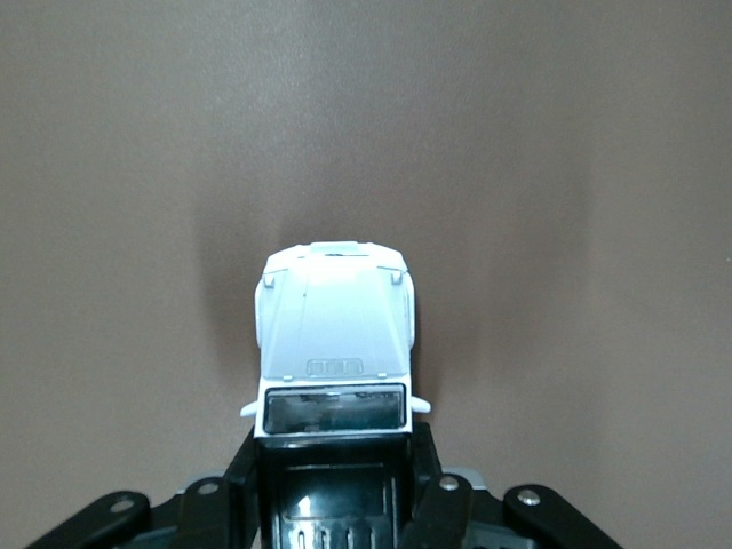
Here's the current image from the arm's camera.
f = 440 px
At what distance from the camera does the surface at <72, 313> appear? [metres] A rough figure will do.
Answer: That's 0.16 m.
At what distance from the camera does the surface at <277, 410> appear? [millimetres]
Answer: It's 131 mm away.
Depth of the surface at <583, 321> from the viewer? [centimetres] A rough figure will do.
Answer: 17 cm.
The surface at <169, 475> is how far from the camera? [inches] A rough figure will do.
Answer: 7 in from the camera.
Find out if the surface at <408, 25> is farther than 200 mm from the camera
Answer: No
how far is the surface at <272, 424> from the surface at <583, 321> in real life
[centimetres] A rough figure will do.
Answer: They're about 12 cm apart.
